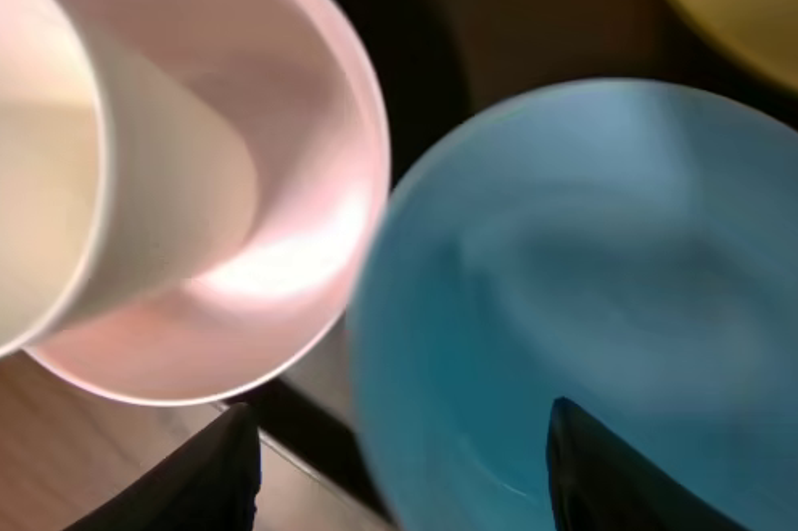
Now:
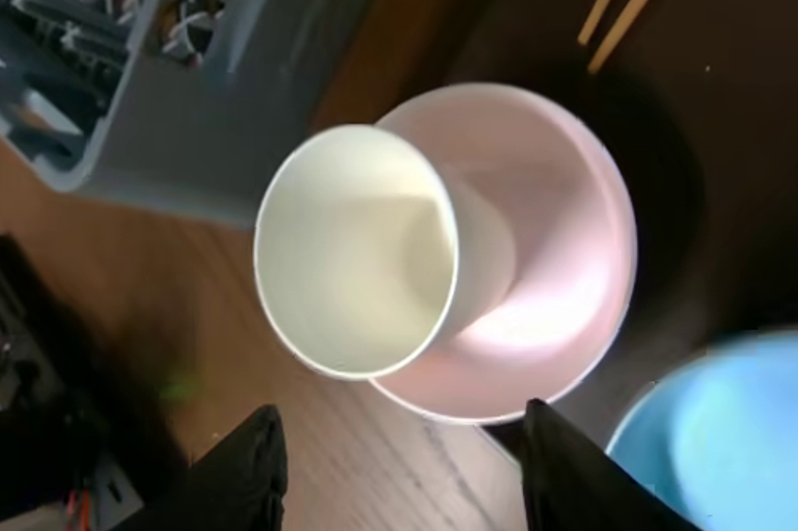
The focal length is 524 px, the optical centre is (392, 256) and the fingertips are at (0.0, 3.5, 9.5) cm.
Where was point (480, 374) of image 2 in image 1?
[223, 338]
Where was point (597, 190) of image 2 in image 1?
[349, 93]
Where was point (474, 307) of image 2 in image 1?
[191, 246]
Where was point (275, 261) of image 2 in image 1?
out of view
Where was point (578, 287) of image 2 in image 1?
[337, 218]
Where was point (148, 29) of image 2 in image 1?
out of view
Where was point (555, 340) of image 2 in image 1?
[314, 283]
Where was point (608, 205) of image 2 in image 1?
[361, 107]
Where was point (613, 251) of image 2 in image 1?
[372, 168]
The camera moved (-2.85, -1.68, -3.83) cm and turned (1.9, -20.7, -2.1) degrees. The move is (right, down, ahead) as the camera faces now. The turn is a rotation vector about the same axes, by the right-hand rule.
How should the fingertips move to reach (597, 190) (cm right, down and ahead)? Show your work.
Same point in image 1: (349, 93)
Lens distortion: small
With the camera's turn undone = (349, 93) rotated by (-1.9, 20.7, 2.1) degrees = (548, 108)
Disparity in y = 108 - 190 = -82 px
Pixels from centre = 108 - 256 = -148 px
Depth = (focal length * move down - pixels from centre * move ahead) / disparity = (524 * (-1.68) - (-148) * (-3.83)) / (-82) = (-880.32 - 566.84) / (-82) = -1447.16 / (-82) = 17.6 cm
Right of the camera = (x - centre x) * depth / focal length = (597 - 392) * 17.6 / 524 = 6.9 cm
Down from the camera = (y - centre y) * depth / focal length = (190 - 256) * 17.6 / 524 = -2.2 cm
From the fingertips = (right, down, depth) - fingertips = (6.9, -2.2, 17.6) - (0.0, 3.5, 9.5) = (6.9, -5.7, 8.1) cm
Between the fingers? no
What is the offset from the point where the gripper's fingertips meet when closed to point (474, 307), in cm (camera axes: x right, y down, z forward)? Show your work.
Same point in image 1: (191, 246)
Lens distortion: small
With the camera's turn undone = (191, 246) rotated by (-1.9, 20.7, 2.1) degrees = (390, 260)
Disparity in x = 390 - 474 = -84 px
Pixels from centre = 390 - 392 = -2 px
Depth = (focal length * move right - pixels from centre * move ahead) / disparity = (524 * (-2.85) - (-2) * (-3.83)) / (-84) = (-1493.4 - 7.66) / (-84) = -1501.06 / (-84) = 17.9 cm
Right of the camera = (x - centre x) * depth / focal length = (474 - 392) * 17.9 / 524 = 2.8 cm
Down from the camera = (y - centre y) * depth / focal length = (307 - 256) * 17.9 / 524 = 1.7 cm
From the fingertips = (right, down, depth) - fingertips = (2.8, 1.7, 17.9) - (0.0, 3.5, 9.5) = (2.8, -1.8, 8.4) cm
Between the fingers? no
